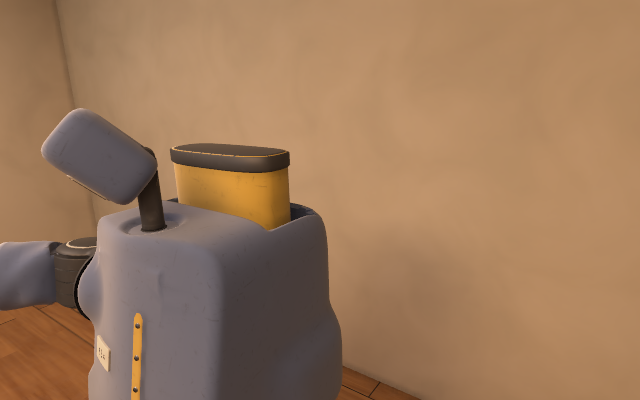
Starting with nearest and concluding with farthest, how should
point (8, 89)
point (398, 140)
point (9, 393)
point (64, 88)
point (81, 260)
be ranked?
1. point (81, 260)
2. point (398, 140)
3. point (9, 393)
4. point (8, 89)
5. point (64, 88)

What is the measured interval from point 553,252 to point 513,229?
0.143 m

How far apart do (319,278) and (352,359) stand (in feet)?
4.479

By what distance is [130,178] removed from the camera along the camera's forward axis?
622 millimetres

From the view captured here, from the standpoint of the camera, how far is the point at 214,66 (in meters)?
2.085

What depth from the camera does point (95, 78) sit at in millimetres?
2783

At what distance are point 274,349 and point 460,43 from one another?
1183 millimetres

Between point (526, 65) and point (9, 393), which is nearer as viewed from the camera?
point (526, 65)

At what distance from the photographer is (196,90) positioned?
220.9 centimetres

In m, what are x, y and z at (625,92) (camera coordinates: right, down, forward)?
(0.879, -0.309, 1.151)

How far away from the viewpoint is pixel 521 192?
137.2 cm

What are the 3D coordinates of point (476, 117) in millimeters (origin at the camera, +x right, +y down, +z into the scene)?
(548, -289, 1400)

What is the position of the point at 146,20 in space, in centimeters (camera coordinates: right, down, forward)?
(-100.5, -104.0, 231.7)

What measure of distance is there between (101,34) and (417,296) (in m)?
2.542

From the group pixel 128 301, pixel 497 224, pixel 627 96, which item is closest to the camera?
pixel 128 301

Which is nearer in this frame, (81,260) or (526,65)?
(81,260)

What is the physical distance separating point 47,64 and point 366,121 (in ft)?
8.337

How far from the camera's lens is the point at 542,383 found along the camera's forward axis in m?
1.483

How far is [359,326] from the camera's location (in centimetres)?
192.7

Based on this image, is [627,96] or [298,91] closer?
[627,96]

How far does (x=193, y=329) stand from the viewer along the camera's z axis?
0.611 meters

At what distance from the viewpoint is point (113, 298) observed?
67.8 centimetres

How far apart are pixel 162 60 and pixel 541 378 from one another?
7.942 ft
